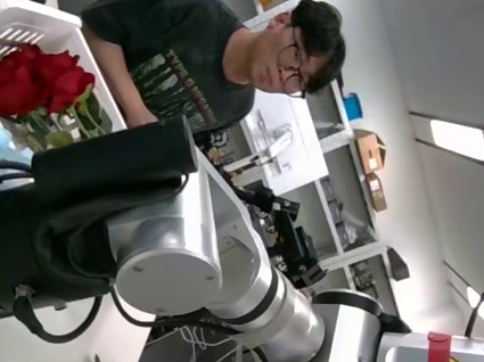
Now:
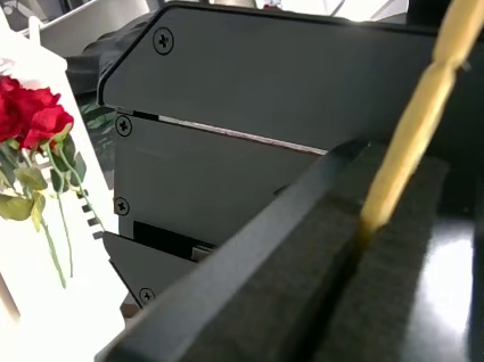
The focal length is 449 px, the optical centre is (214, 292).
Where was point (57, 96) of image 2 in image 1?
[76, 57]
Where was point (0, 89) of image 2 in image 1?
[23, 58]
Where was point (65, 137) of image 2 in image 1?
[88, 96]
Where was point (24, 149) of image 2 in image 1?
[52, 114]
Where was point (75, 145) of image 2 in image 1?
[99, 102]
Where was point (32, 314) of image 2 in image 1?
hidden
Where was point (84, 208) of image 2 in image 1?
hidden
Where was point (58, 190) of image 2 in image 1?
hidden
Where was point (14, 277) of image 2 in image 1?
hidden
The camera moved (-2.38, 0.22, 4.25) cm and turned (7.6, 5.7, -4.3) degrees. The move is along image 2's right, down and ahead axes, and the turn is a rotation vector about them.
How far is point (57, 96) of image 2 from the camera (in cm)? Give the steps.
Same point in image 1: (76, 57)
Lens distortion: small
With the camera's turn undone = (76, 57) rotated by (-7.6, -5.7, 4.3) degrees = (51, 111)
Parallax in y = 111 − 96 = 15 px
Pixels from centre = 111 − 292 = -181 px
Depth = (focal length × move down − pixels from centre × move ahead) / parallax = (449 × 0.22 − (-181) × 4.25) / 15 = (98.78 − (-769.25)) / 15 = 868.03 / 15 = 57.9 cm
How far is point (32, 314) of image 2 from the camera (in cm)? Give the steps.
Same point in image 1: hidden, so can't triangulate
Estimated depth ≈ 59.5 cm
